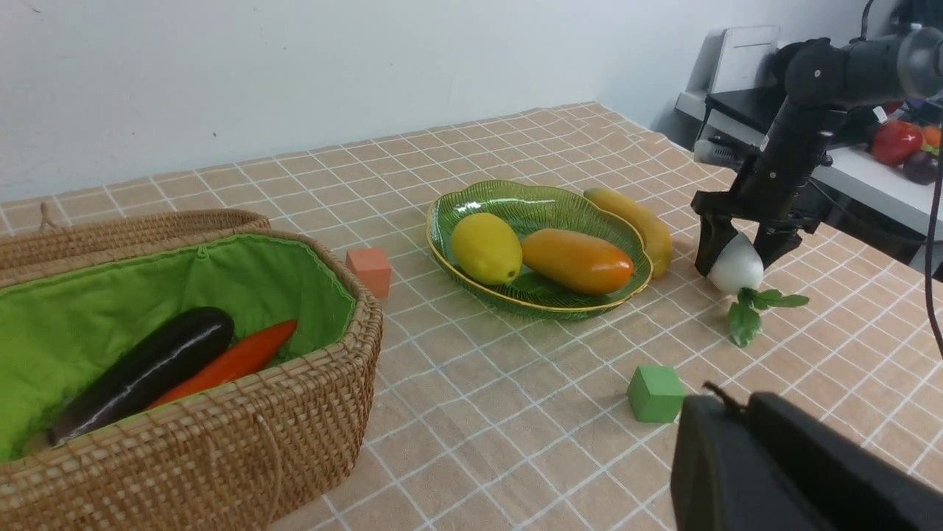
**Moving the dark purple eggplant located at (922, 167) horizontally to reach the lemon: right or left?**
left

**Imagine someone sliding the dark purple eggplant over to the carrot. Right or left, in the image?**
left

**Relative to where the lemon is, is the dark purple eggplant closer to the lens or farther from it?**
farther

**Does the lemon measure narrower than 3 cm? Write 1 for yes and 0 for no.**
0

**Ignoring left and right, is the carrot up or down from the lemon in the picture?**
down

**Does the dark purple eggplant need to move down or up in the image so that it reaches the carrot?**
down

